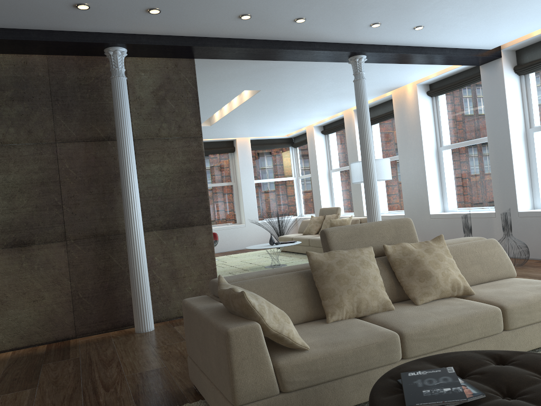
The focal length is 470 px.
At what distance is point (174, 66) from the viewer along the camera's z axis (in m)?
5.28

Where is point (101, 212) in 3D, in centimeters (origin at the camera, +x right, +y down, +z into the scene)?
(-177, 10, 492)

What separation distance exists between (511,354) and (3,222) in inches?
175

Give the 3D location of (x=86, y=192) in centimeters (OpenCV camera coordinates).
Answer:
(-191, -11, 487)

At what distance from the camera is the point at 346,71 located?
6.98 m

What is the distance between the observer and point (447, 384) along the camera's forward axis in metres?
1.83

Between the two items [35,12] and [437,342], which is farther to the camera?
[35,12]

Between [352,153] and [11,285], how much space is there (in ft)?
24.7

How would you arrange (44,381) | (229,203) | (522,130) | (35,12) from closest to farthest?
(44,381) → (35,12) → (522,130) → (229,203)

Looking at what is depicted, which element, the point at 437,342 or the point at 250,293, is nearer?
the point at 250,293

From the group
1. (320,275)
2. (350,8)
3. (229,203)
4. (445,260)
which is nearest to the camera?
(320,275)

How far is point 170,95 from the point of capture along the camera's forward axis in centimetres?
525

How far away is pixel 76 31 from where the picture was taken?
4.49 metres

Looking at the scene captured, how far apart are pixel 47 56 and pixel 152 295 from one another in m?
2.70

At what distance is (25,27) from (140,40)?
3.38 ft

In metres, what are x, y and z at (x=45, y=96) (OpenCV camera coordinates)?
(-2.29, -1.08, 4.75)

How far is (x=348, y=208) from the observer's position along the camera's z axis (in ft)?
37.4

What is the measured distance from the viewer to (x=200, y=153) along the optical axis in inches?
211

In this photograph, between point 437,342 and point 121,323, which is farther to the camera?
point 121,323

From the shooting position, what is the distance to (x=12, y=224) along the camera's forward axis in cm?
459

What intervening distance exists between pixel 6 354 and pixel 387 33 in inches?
208

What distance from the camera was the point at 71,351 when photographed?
4319mm

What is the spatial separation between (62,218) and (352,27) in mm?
3701
